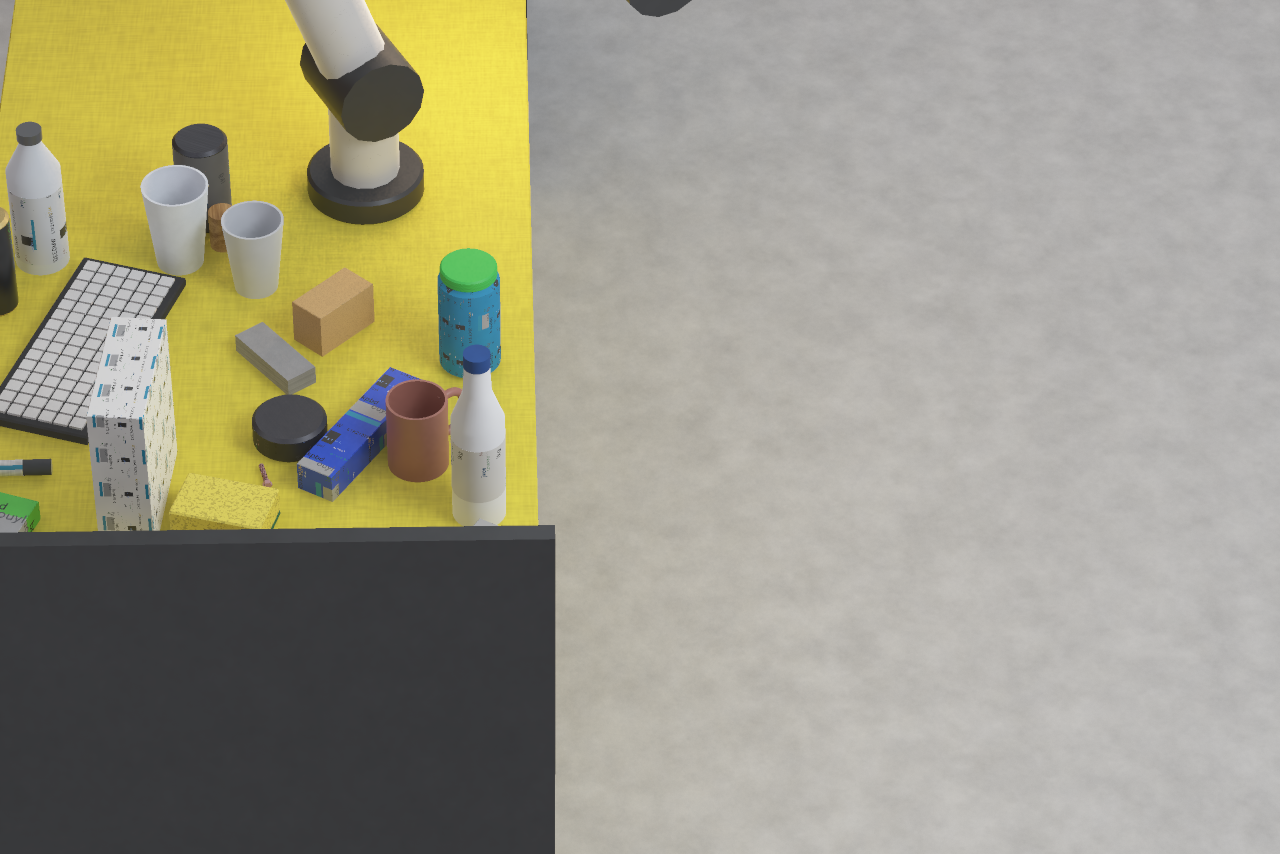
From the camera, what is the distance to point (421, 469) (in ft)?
14.55

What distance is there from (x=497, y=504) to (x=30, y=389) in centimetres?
57.7

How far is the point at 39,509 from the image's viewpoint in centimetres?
438.1

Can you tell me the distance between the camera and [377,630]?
12.709ft

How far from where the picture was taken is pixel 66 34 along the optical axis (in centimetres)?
507.8

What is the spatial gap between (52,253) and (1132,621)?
5.424ft

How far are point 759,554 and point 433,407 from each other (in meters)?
1.20

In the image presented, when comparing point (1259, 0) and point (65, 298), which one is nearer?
point (65, 298)

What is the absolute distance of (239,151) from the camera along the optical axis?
4899 mm

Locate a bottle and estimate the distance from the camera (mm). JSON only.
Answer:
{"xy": [36, 204], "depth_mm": 4642}

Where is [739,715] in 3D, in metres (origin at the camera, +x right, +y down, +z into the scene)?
(0.134, 0.389, 5.326)

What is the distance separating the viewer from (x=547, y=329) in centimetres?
592.6

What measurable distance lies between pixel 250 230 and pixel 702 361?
51.97 inches

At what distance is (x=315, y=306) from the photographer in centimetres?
458.5

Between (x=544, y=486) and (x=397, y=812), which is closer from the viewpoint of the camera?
(x=397, y=812)

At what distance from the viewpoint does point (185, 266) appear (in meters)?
4.71

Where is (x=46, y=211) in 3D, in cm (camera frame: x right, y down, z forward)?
(-69.9, -25.4, 465.3)

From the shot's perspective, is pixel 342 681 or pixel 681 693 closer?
pixel 342 681
